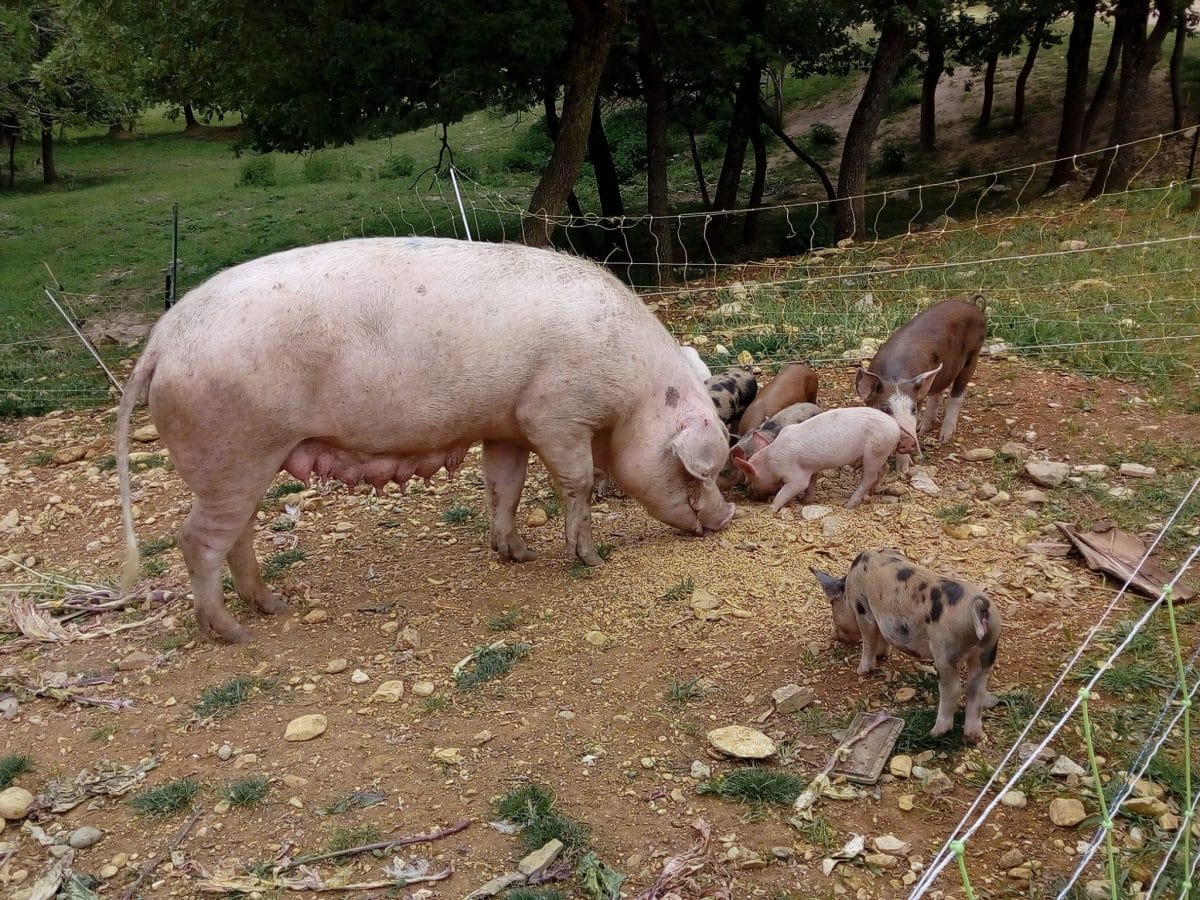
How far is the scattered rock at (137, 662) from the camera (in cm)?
516.8
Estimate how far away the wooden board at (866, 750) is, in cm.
386.9
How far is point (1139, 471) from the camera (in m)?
6.098
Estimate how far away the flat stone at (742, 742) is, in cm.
400.8
